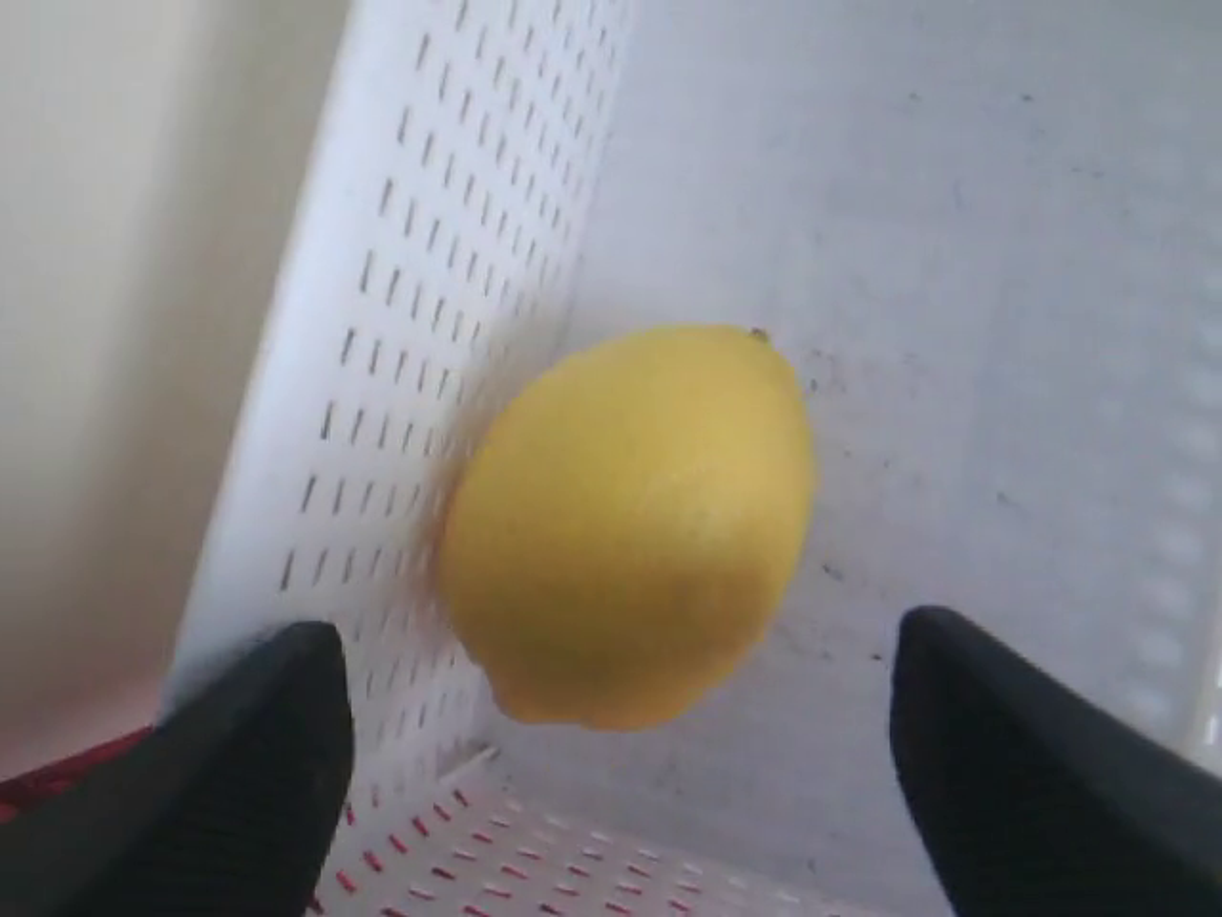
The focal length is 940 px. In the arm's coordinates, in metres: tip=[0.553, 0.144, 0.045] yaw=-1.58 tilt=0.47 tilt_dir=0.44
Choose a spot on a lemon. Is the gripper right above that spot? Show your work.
Lemon: at (631, 516)
Spot straight below the gripper: (637, 666)
Gap right in the picture ≈ -0.001 m
Gap up in the picture ≈ 0.021 m
Picture right, in the arm's axes = (cos(yaw), sin(yaw)) = (cos(-1.58), sin(-1.58)) = (-0.009, -1.000)
Picture up, in the arm's axes = (-sin(yaw), cos(yaw)) = (1.000, -0.009)
Move = gap right × picture right + gap up × picture up = -0.001 × (-0.009, -1.000) + 0.021 × (1.000, -0.009) = (0.021, 0.001) m
New position = tip + move = (0.553, 0.144) + (0.021, 0.001) = (0.574, 0.145) m
Distance to move = √(0.021² + 0.001²) = 0.021 m
Lined up (within 0.02 m)? 0.021 ≥ 0.02, so no
